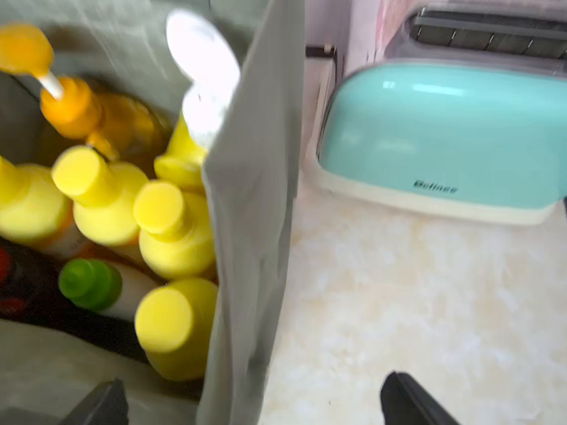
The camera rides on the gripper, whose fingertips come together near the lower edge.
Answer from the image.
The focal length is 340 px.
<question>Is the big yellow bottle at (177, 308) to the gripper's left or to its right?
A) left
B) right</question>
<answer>A)</answer>
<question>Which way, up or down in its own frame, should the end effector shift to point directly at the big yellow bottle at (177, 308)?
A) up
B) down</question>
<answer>B)</answer>
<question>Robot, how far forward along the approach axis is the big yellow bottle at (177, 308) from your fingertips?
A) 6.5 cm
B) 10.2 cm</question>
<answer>A)</answer>
